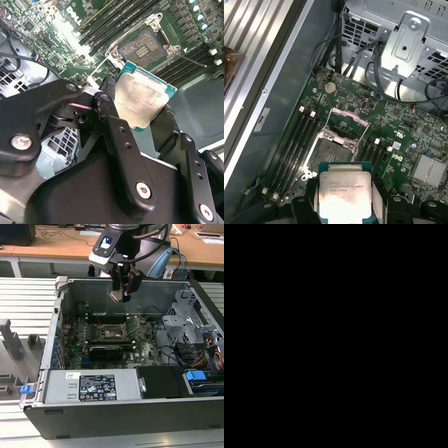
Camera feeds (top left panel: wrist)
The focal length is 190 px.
sensor-to-spot at x=112, y=170 distance (cm): 7.1
viewer distance to the cpu near x=140, y=95 (cm): 14.0
the spot at x=125, y=101 z distance from camera (cm): 14.5
the spot at x=11, y=134 distance to camera (cm): 6.3
the spot at x=50, y=147 z distance from camera (cm): 32.2
the spot at x=134, y=53 distance to camera (cm): 28.7
estimated depth of the spot at x=51, y=149 (cm): 32.1
